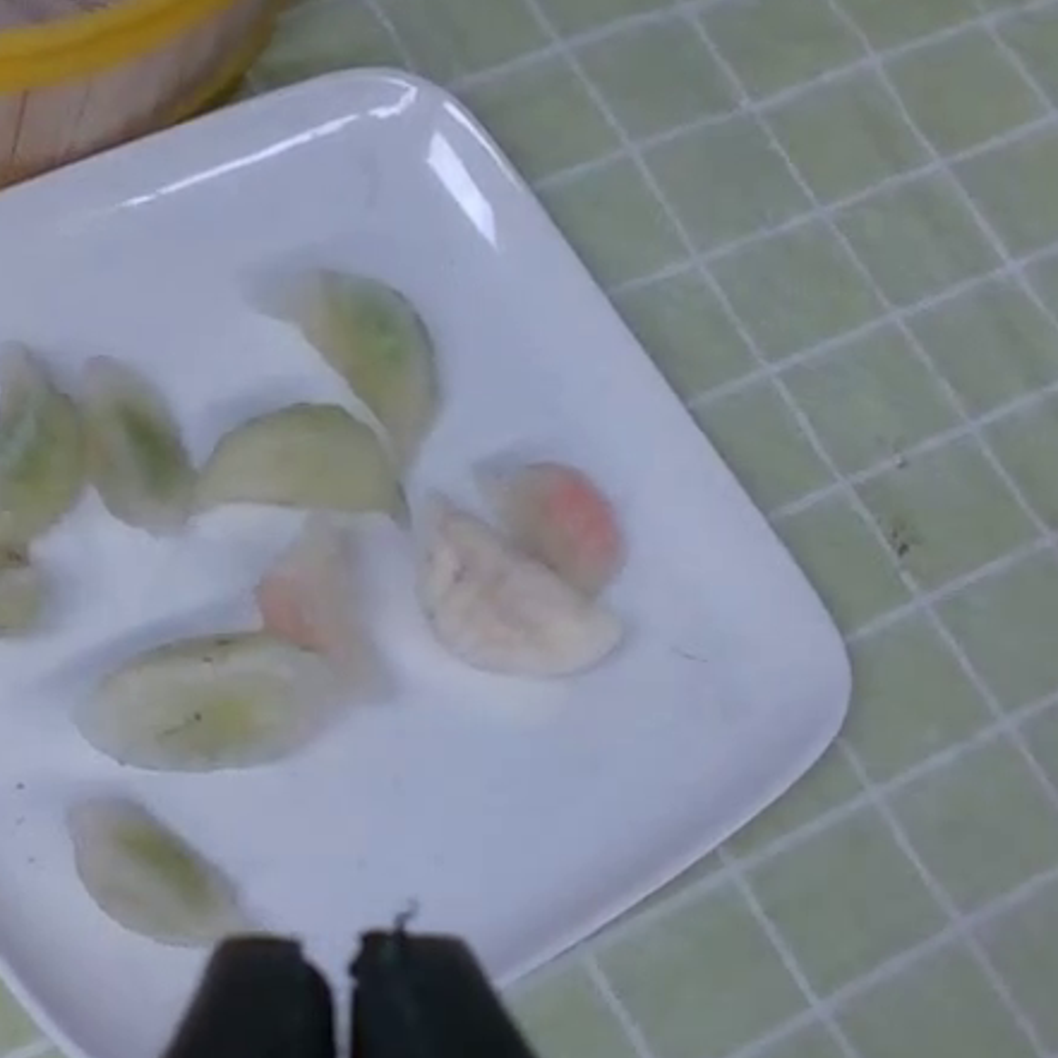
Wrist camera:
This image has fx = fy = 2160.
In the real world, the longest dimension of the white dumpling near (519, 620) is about 2 inches.
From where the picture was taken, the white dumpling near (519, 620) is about 21 inches away.
